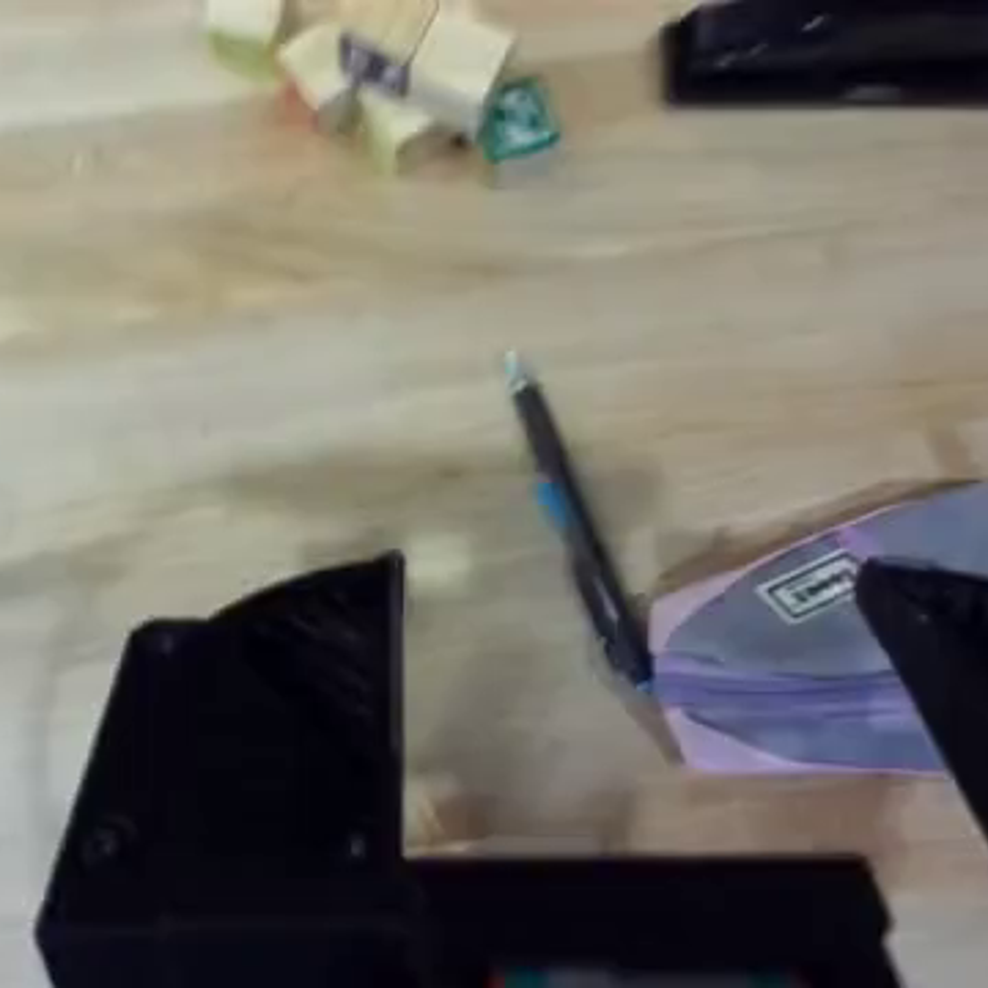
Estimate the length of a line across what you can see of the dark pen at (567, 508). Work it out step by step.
Actual size ≈ 14.4 cm
Edge pixels: (505, 363), (646, 690)
Apparent size = √((646 − 505)² + (690 − 363)²) = 356 px
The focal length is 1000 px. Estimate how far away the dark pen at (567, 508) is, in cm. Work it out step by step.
Depth = focal length × actual size / apparent size = 1000 × 14.4 / 356 = 40.4 cm
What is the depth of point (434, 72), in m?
0.368
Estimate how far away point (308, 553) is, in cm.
40.4
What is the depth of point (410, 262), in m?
0.420
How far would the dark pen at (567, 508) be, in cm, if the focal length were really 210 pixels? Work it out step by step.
Depth = focal length × actual size / apparent size = 210 × 14.4 / 356 = 8.5 cm
